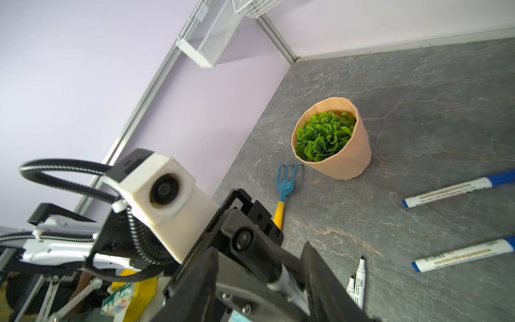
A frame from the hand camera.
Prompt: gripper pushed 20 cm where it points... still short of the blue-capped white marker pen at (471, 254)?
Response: no

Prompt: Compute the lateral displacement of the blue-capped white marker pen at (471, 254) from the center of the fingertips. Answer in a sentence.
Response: I need to move sideways to line up with the blue-capped white marker pen at (471, 254), and the move is 27.1 cm right.

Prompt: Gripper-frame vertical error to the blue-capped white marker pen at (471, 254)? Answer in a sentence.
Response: The up/down offset of the blue-capped white marker pen at (471, 254) from the tool axis, in the tool frame, is 12.3 cm down.

